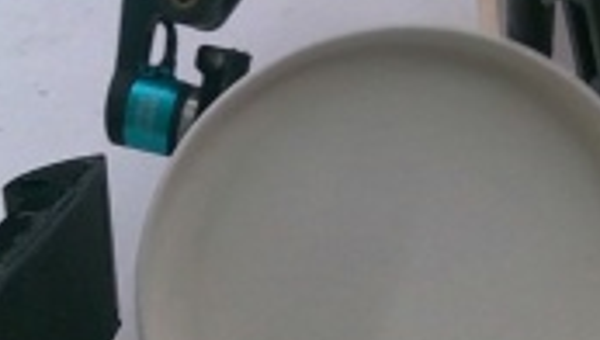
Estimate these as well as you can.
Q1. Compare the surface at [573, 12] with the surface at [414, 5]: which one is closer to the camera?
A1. surface at [573, 12]

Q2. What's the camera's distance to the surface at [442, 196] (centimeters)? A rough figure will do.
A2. 8

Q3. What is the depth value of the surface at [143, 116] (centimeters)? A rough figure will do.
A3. 14

